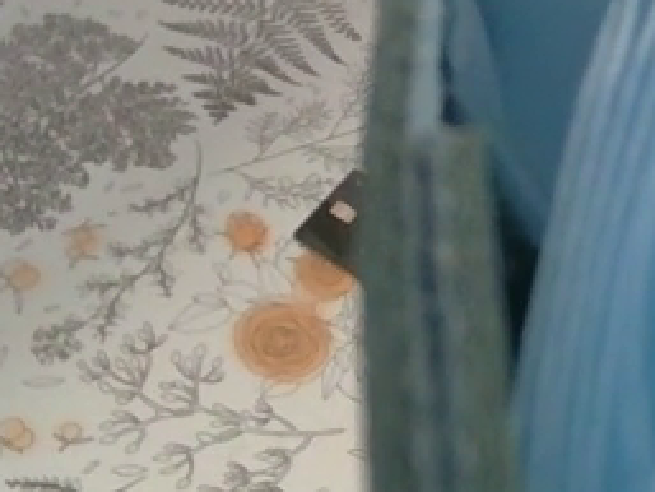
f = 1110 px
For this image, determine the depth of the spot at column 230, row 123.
533 mm
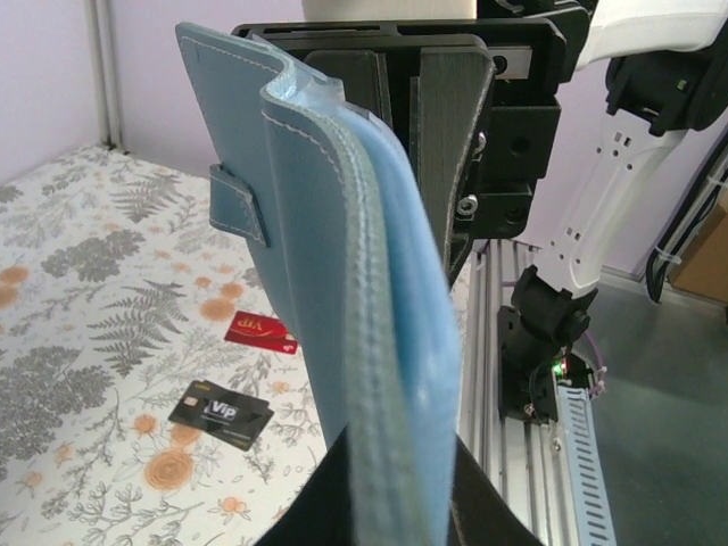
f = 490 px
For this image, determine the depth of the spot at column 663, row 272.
828 mm
